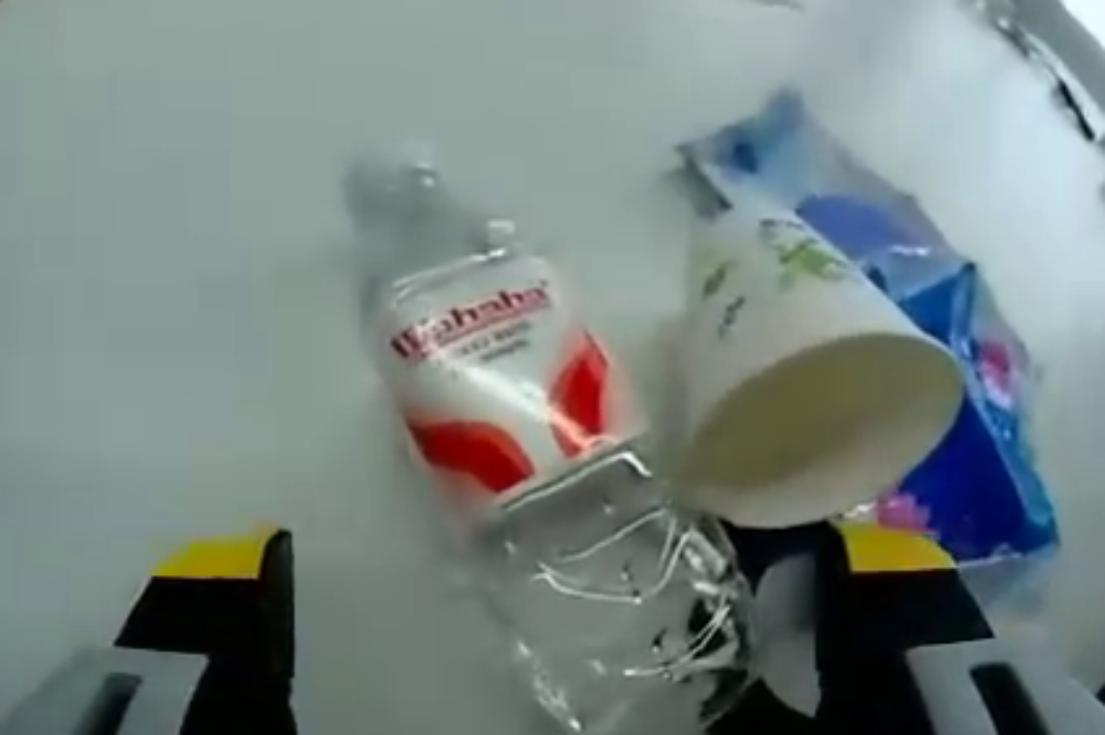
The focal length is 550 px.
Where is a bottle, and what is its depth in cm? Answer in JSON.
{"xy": [618, 598], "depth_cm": 14.1}
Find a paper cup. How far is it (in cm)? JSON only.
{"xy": [822, 394], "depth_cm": 10.8}
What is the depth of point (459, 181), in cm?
21.3
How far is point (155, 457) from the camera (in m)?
0.135
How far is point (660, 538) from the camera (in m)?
0.152
